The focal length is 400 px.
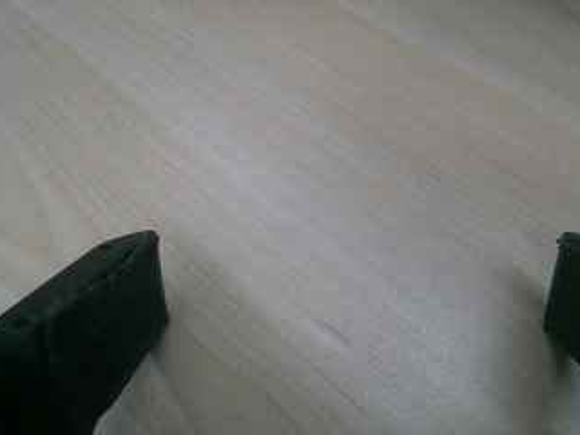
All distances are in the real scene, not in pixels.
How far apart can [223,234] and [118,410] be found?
0.157 ft

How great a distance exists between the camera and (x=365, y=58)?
136 mm

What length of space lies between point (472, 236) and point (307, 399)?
2.37 inches

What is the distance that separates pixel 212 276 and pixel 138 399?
1.28 inches

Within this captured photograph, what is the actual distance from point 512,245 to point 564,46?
8.5cm

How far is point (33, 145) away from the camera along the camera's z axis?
127 millimetres

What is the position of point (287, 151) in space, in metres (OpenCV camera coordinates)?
(-0.001, -0.020, 0.120)

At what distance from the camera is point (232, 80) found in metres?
0.135

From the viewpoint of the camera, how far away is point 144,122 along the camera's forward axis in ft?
0.422

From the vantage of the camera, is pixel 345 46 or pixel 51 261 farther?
pixel 345 46

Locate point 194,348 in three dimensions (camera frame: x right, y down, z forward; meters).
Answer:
(-0.023, 0.032, 0.097)

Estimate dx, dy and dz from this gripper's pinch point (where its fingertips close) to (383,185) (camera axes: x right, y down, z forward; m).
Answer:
(0.011, -0.016, 0.002)

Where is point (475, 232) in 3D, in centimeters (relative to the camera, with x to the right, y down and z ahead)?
(5.1, 0.4, 10.5)

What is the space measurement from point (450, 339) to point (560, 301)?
2.7 cm

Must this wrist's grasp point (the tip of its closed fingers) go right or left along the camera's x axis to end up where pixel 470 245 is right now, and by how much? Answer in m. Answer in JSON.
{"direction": "right", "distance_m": 0.032}

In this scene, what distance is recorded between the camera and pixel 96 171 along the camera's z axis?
12.1 cm

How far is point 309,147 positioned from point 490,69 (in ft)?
0.231

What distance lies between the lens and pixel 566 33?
5.37 inches

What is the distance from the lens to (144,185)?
118 mm

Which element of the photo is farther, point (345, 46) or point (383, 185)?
point (345, 46)

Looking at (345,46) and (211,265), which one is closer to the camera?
(211,265)

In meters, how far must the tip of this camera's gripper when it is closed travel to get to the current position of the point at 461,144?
0.047

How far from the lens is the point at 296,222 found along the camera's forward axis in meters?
0.110

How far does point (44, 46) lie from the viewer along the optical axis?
147mm

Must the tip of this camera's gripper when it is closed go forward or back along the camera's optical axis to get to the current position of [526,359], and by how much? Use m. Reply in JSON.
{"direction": "back", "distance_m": 0.022}
